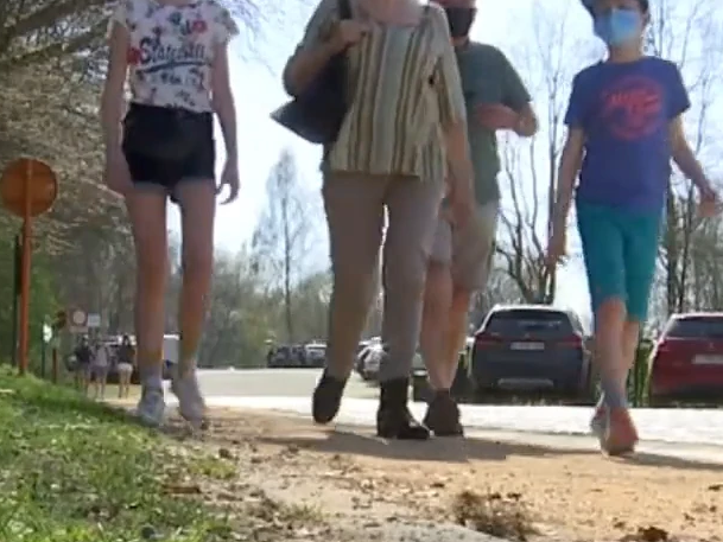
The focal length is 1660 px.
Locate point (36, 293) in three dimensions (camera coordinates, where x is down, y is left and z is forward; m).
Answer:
(0.51, 7.15, 36.54)

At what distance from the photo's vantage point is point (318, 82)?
7.20 metres

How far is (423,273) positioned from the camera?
7.34 metres

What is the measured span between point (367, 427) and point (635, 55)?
2483mm

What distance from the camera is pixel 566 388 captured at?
25.2 meters

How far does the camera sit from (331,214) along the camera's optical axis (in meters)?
7.32

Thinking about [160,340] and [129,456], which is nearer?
[129,456]

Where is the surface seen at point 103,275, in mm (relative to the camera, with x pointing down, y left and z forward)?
(191, 9026, 58282)

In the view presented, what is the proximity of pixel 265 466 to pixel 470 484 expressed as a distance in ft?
2.08

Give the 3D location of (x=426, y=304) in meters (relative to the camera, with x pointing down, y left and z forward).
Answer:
(0.17, -0.33, 8.54)

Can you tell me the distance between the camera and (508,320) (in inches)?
1029

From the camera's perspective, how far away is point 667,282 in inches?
2199

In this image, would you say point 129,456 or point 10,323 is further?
point 10,323

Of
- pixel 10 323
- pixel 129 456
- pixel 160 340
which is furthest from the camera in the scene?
pixel 10 323

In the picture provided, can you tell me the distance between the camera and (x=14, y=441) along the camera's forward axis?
14.4ft

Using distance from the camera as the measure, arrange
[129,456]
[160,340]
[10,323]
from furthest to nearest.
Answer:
[10,323], [160,340], [129,456]

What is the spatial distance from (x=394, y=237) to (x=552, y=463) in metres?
1.37

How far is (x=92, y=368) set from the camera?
4561 cm

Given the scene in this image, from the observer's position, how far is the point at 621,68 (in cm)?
768

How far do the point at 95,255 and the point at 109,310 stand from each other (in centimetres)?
3340

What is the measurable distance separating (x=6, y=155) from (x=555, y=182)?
1804 cm

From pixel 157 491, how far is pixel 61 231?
27.6 meters
